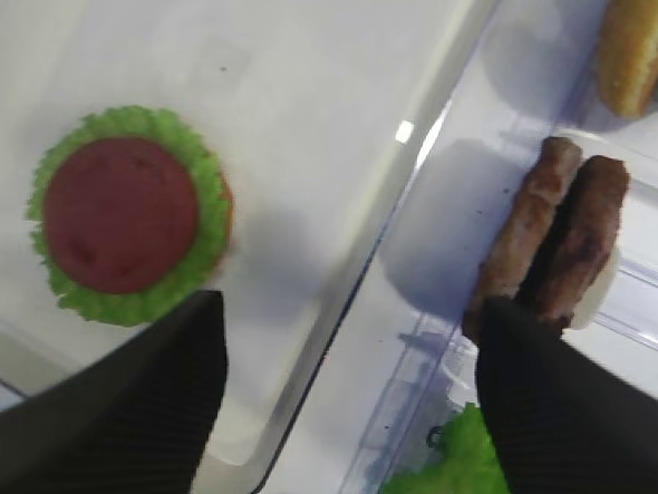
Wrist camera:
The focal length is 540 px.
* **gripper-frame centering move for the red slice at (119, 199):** left: 12 centimeters, then down: 3 centimeters
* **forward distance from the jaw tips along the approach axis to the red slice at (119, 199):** 16 centimeters
